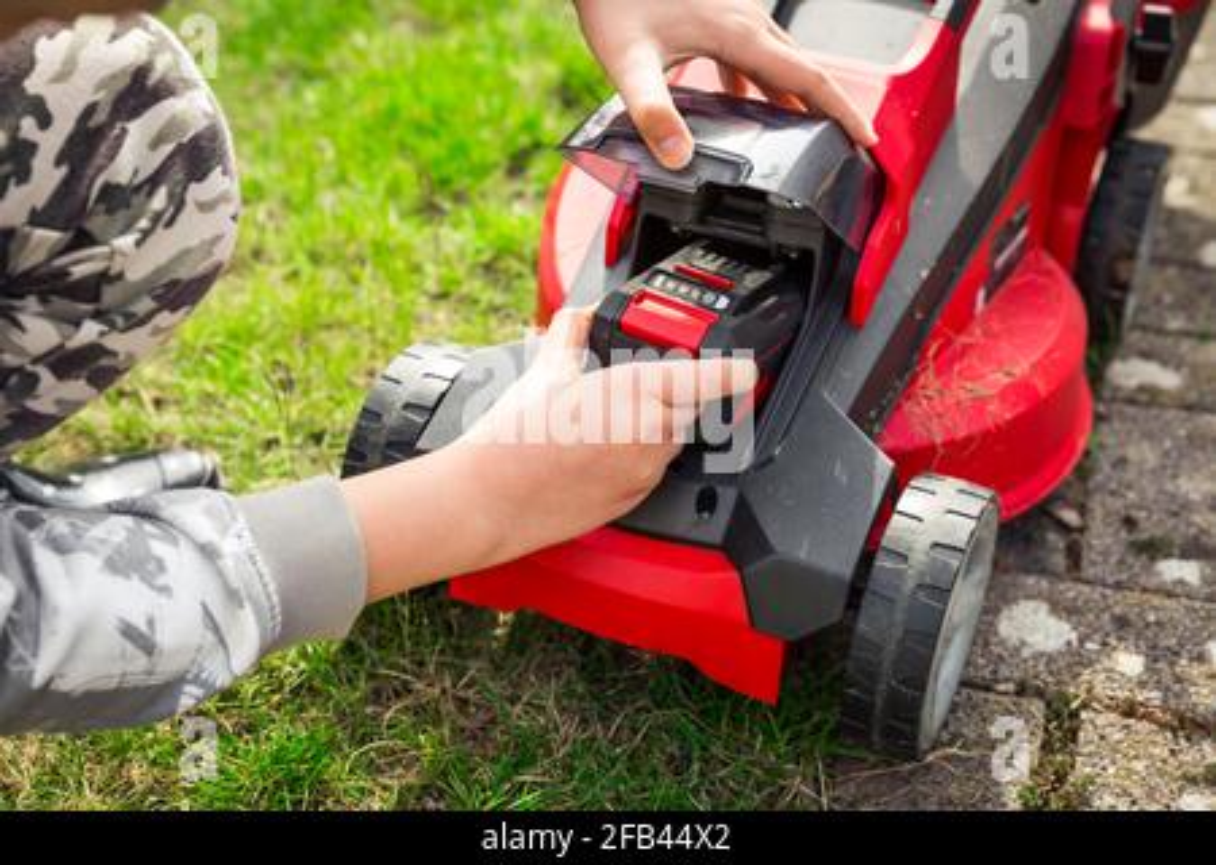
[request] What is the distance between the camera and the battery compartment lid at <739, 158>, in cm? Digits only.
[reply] 129.2
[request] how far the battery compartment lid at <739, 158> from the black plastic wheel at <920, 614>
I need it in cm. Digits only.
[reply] 23.8
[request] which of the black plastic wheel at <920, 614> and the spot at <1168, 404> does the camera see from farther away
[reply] spot at <1168, 404>
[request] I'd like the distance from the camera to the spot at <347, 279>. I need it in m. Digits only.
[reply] 1.775
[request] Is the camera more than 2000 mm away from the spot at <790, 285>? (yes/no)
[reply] no
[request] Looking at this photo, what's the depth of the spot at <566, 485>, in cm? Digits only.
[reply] 128.0
